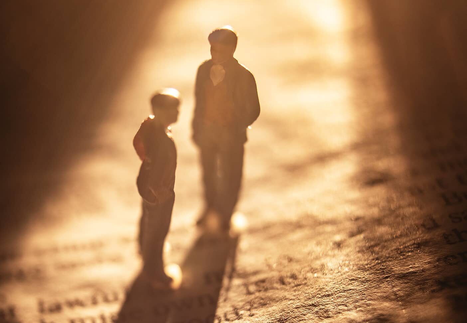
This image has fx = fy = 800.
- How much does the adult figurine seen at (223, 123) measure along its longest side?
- 2.1 centimeters
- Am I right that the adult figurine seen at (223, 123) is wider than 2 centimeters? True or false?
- false
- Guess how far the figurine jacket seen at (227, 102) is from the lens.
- 8.1 centimeters
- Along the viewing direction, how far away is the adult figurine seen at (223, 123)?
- 8.3 centimeters
